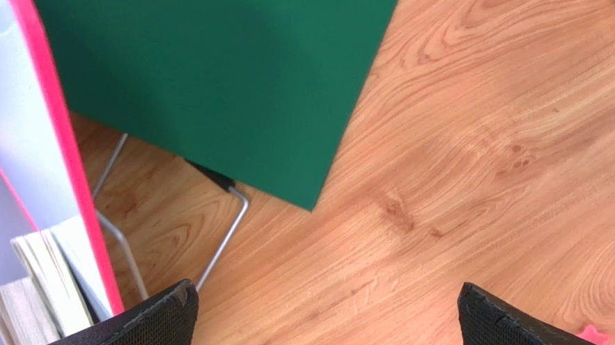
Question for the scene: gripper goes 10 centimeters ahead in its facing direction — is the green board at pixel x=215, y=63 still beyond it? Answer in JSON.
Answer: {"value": true}
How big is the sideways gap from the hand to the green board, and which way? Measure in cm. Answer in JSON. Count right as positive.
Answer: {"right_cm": -9.0}
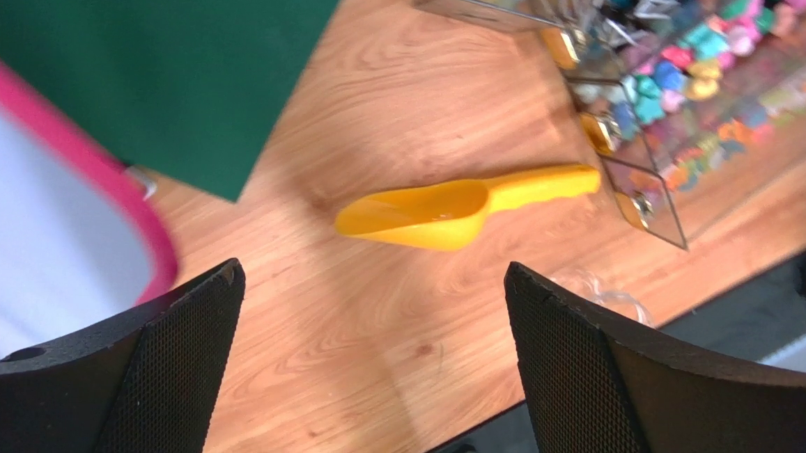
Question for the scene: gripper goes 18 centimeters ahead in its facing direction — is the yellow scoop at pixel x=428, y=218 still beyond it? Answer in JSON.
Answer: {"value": false}
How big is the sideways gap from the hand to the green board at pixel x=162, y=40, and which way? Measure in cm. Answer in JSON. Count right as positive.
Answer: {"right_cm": -13.2}
